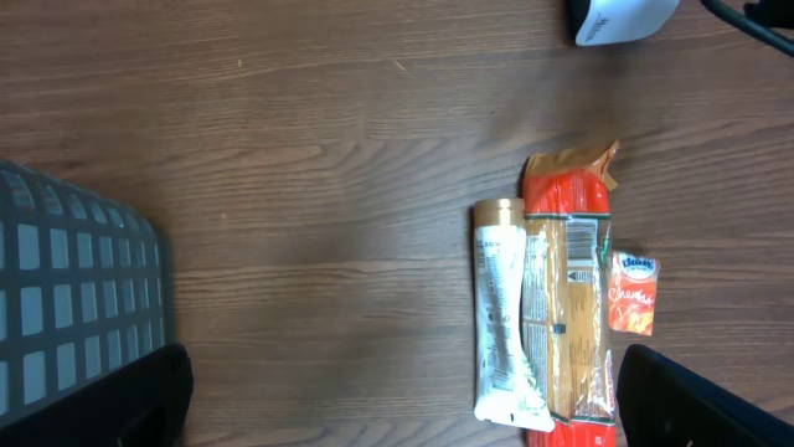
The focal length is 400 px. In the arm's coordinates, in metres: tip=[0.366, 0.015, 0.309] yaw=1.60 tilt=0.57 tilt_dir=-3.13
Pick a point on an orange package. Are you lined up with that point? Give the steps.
Orange package: pixel (635, 271)
Spot straight below the gripper: (395, 293)
Offset right in the image ≈ 0.228 m
Offset up in the image ≈ 0.023 m
Image right, in the arm's axes = (cos(yaw), sin(yaw)) = (cos(1.60), sin(1.60)) = (-0.029, 1.000)
Image up, in the arm's axes = (-sin(yaw), cos(yaw)) = (-1.000, -0.029)
Move = offset right × image right + offset up × image up = 0.228 × (-0.029, 1.000) + 0.023 × (-1.000, -0.029) = (-0.030, 0.227) m
Goal = tip + move = (0.366, 0.015) + (-0.030, 0.227) = (0.336, 0.242) m
Distance to move = √((-0.030)² + 0.227²) = 0.229 m
Lined up (within 0.02 m)? 0.229 ≥ 0.02, so no
